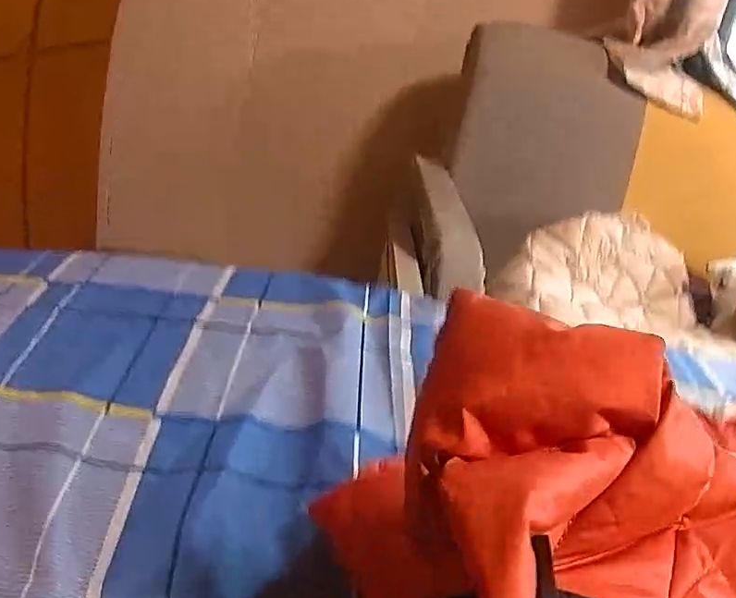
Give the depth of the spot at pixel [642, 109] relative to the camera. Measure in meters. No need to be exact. 1.08m
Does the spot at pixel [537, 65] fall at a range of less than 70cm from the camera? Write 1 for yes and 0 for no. 0
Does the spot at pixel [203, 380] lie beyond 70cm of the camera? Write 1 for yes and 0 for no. 0
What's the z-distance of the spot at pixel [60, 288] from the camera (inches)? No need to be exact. 18in
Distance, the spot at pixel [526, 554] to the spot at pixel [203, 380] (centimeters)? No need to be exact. 32cm
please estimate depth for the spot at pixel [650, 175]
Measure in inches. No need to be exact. 43in
